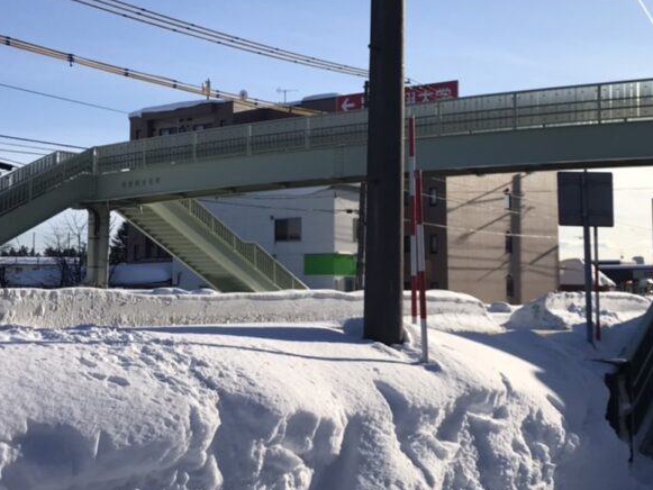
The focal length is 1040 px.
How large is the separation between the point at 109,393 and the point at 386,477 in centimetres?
179

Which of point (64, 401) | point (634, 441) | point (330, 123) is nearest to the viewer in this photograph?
point (64, 401)

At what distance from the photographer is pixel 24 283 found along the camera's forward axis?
76.9m

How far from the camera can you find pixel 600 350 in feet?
36.4

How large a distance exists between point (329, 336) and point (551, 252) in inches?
2637

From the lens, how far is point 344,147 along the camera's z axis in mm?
29613

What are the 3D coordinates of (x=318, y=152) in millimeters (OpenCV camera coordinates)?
(-231, -2711, 30227)

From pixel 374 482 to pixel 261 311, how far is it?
50.5 feet

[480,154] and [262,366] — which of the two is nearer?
[262,366]

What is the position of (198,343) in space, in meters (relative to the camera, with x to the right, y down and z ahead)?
(-0.83, 0.64, 6.81)

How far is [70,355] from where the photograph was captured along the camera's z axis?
587 centimetres

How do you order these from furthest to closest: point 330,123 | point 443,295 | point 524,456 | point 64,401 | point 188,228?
point 188,228, point 330,123, point 443,295, point 524,456, point 64,401

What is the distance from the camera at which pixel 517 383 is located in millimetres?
8368

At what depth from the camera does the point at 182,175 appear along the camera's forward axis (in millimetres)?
33395

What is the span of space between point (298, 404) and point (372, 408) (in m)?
0.84

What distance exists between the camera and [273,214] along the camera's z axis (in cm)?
6274

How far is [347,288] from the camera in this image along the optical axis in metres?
57.6

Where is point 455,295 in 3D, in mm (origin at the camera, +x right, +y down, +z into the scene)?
(2938, 1128, 23735)

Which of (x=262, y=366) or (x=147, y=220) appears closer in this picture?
(x=262, y=366)

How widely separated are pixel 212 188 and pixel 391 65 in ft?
78.9

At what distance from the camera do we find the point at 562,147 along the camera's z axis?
2509 centimetres

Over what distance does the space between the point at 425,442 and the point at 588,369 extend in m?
3.69

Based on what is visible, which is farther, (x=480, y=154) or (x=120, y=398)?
(x=480, y=154)
